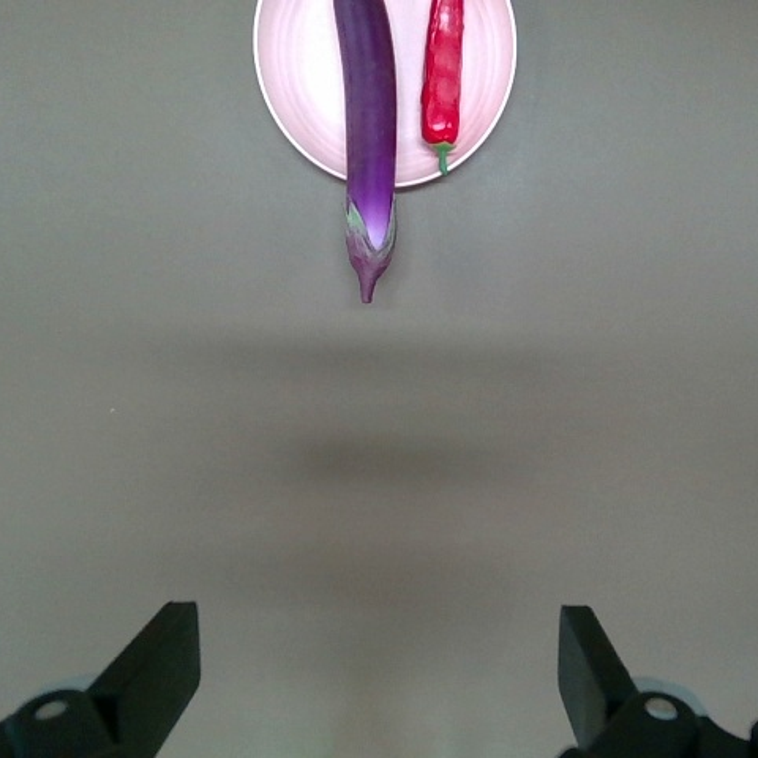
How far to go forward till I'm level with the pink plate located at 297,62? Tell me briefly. 33.5 centimeters forward.
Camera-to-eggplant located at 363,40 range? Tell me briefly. 43.8 centimeters or so.
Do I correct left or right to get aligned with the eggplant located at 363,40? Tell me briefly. Left, judging by the image.
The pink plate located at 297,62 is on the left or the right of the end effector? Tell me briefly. Left, as far as I can tell.
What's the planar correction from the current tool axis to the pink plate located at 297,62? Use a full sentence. It's 8.6 centimeters left and 28.6 centimeters up in the gripper's frame.
